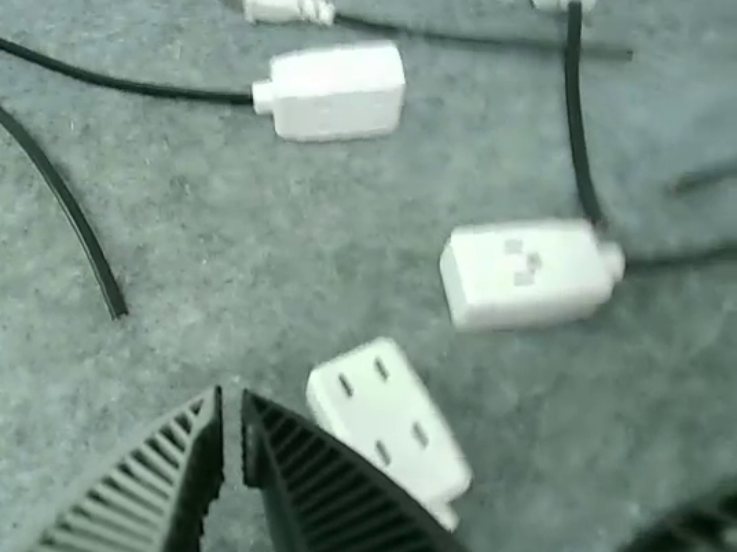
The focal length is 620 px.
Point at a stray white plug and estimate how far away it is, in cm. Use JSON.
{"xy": [326, 94], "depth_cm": 23.1}
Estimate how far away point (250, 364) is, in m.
0.209
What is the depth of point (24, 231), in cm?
23.3
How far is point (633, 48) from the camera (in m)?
0.285
